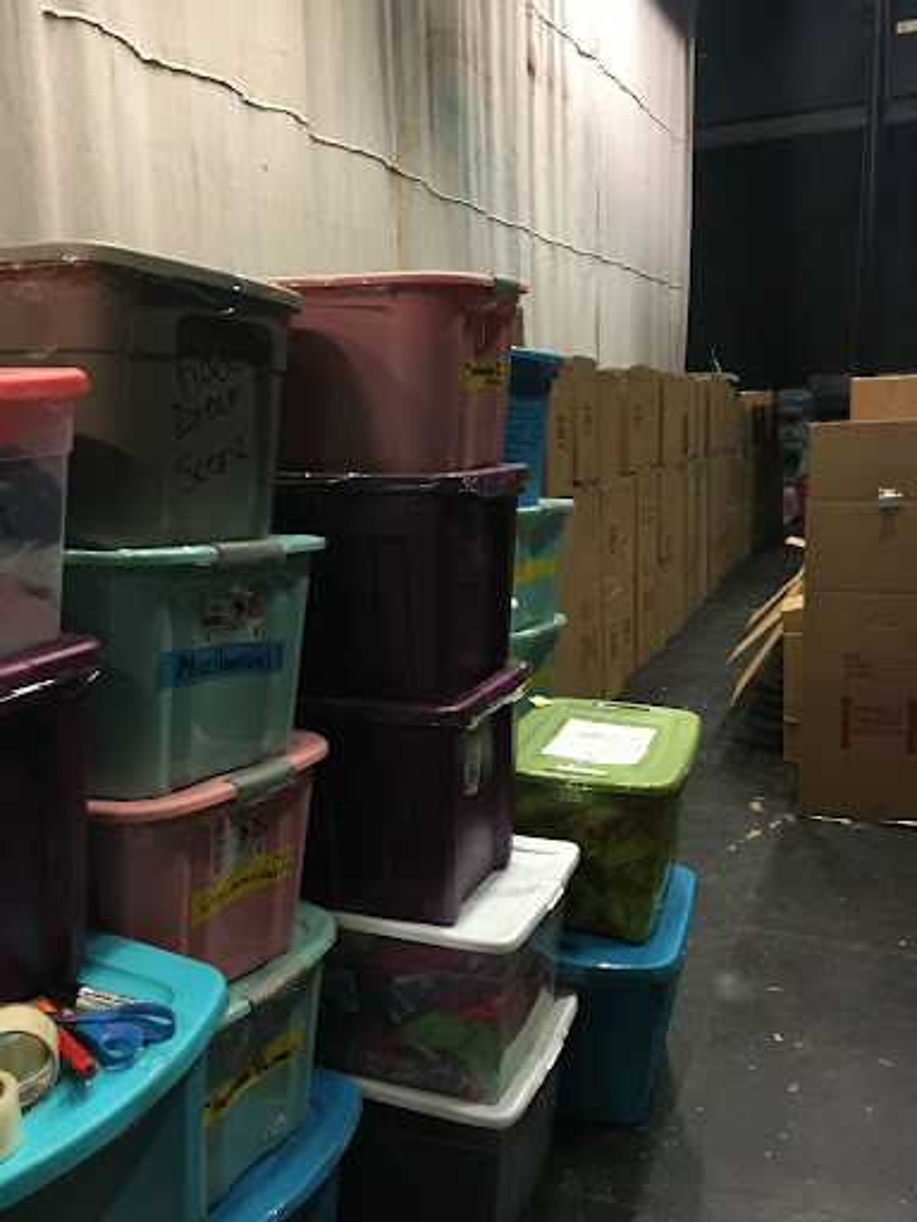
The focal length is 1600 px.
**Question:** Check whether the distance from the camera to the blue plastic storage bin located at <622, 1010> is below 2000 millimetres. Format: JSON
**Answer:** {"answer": false}

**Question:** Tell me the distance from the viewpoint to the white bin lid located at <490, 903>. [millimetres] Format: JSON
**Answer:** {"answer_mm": 2620}

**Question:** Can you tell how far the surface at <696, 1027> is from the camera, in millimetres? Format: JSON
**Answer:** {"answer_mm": 3169}

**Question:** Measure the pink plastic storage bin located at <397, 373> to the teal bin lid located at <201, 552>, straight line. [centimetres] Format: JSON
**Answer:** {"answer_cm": 48.6}

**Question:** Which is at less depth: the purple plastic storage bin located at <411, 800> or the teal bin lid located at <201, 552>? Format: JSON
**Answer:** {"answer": "teal bin lid"}

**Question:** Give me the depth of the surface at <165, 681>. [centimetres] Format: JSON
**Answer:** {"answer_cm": 220.6}

